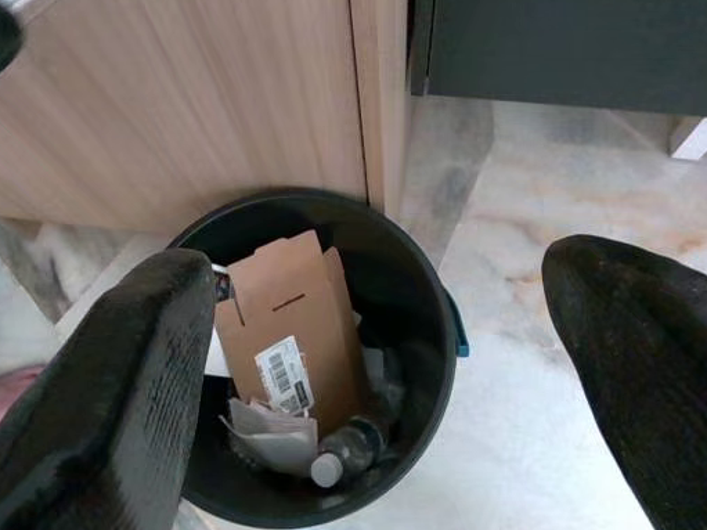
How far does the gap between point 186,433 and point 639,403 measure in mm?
61

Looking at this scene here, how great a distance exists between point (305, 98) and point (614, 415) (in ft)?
1.245

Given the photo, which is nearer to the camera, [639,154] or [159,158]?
[159,158]

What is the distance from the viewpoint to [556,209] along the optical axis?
0.833 m

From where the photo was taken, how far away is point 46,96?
0.477 meters

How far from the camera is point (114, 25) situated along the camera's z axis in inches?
14.55

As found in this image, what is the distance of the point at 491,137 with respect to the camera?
0.875m

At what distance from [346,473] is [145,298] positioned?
0.517m

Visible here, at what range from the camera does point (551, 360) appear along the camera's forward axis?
0.757 meters

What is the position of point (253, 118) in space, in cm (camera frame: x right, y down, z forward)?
(-8.4, -12.3, 46.2)

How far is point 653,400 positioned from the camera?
73mm

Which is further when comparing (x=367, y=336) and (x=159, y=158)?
(x=367, y=336)

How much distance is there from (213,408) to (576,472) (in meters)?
0.444

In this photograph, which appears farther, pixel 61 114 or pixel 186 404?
pixel 61 114

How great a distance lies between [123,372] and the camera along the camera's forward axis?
0.199ft

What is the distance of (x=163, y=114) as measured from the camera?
47.9cm

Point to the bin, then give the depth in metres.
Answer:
(295,201), 0.565 metres

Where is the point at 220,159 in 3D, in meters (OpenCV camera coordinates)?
(-0.132, -0.105, 0.546)
